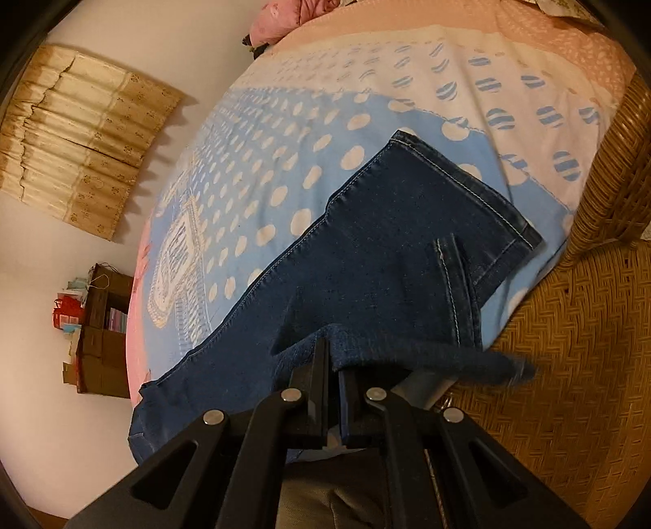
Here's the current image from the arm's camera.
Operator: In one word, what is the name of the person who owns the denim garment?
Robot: Unknown
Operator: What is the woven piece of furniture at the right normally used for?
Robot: Sitting on
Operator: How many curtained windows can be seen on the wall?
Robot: Just one
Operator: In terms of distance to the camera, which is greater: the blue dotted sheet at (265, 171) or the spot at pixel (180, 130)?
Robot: The spot at pixel (180, 130), by depth.
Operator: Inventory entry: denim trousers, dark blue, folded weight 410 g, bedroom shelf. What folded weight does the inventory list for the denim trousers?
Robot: The inventory lists a folded weight of 410 g.
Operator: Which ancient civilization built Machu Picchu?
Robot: The Inca
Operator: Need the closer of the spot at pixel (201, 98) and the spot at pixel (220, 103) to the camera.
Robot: The closer one is the spot at pixel (220, 103).
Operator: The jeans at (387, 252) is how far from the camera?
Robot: Roughly 7.3 in from the viewpoint.
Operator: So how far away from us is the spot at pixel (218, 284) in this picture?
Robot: 13.4 in or so.
